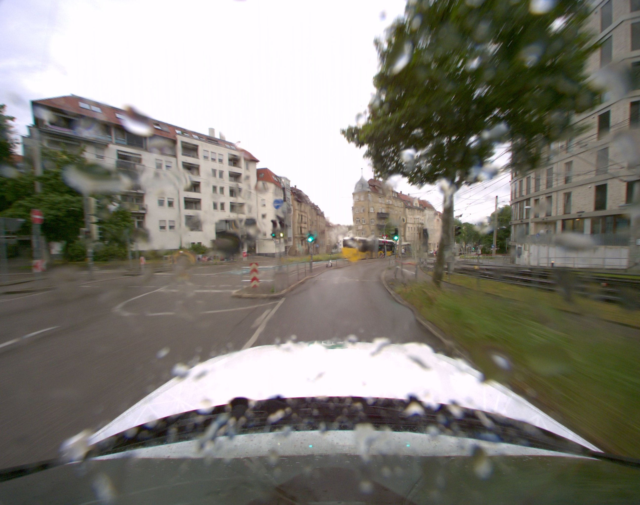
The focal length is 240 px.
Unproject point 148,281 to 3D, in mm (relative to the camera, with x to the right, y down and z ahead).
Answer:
(-9062, 1561, 12311)

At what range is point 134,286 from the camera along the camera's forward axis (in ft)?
35.2

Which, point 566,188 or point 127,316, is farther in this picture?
point 566,188

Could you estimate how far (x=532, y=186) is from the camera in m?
28.0

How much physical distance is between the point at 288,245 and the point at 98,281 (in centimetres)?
4509

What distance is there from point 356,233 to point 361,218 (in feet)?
14.2

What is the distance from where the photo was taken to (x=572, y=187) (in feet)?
73.3

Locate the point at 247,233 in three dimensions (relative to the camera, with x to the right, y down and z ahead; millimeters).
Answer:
(-15134, -3479, 47216)

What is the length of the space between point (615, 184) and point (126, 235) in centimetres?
4071

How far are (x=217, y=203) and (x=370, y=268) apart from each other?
32.3 m

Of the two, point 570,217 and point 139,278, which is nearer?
point 139,278

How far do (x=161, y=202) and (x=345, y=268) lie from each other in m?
32.0

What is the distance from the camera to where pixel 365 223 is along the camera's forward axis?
67.0 meters

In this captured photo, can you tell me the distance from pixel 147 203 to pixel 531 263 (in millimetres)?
42595

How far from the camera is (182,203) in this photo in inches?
1470

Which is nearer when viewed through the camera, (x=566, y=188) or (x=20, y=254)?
(x=566, y=188)

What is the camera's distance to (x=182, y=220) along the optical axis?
123ft

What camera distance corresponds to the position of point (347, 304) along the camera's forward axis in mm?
6452

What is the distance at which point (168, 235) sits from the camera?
120 feet

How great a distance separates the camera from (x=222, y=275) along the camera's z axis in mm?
15542

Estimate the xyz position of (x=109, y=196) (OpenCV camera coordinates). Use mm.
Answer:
(-19777, -4941, 22066)

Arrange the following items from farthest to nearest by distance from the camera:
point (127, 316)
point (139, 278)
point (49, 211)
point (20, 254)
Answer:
point (20, 254)
point (49, 211)
point (139, 278)
point (127, 316)

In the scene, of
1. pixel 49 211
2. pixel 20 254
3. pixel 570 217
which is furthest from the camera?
pixel 20 254
